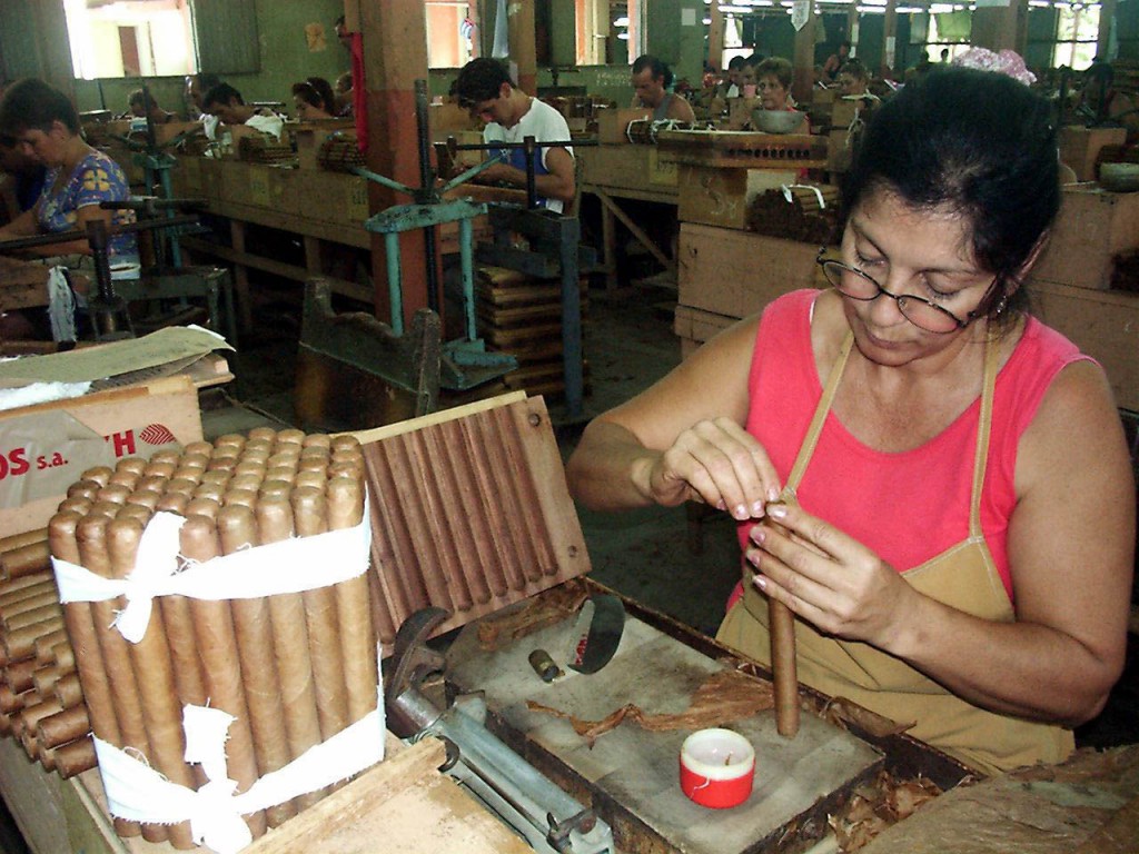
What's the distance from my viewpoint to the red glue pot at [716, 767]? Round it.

~87 centimetres

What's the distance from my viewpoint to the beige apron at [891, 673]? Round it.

~104 centimetres

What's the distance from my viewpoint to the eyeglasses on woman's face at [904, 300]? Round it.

~93 centimetres

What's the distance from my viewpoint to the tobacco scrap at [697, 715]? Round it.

~98 centimetres

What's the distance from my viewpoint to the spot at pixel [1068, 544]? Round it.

~96 centimetres

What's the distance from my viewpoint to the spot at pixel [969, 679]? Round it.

~94 centimetres

